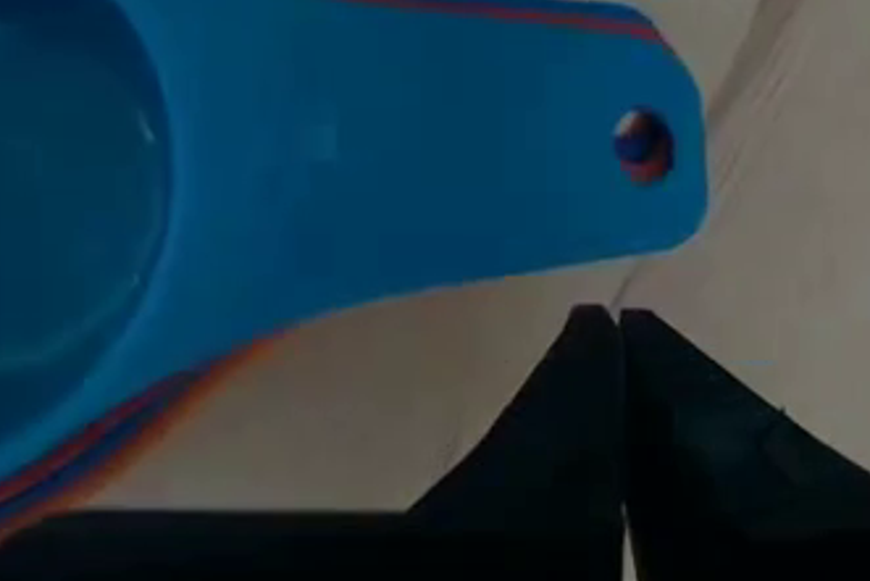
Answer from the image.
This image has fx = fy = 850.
**Follow the gripper's pointing line: does it get within 4 cm of the blue measuring cup located at column 101, row 140?**
no

**How far ahead of the fingertips is the blue measuring cup located at column 101, row 140, measured along the gripper's pointing direction?**
approximately 2.5 cm

